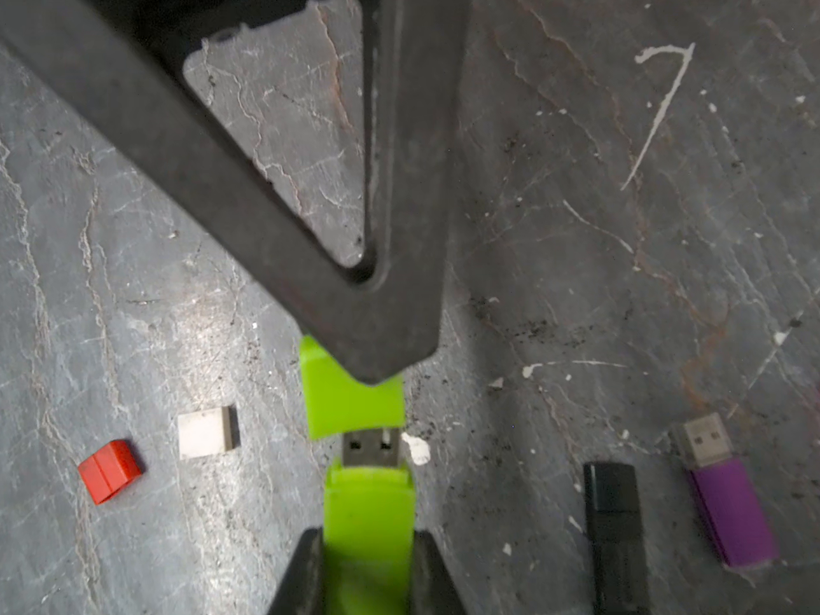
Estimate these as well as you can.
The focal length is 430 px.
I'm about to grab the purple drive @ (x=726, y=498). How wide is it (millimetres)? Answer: The purple drive @ (x=726, y=498): about 19 millimetres.
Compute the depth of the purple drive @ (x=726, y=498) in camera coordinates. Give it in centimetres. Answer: 14.8 centimetres, roughly.
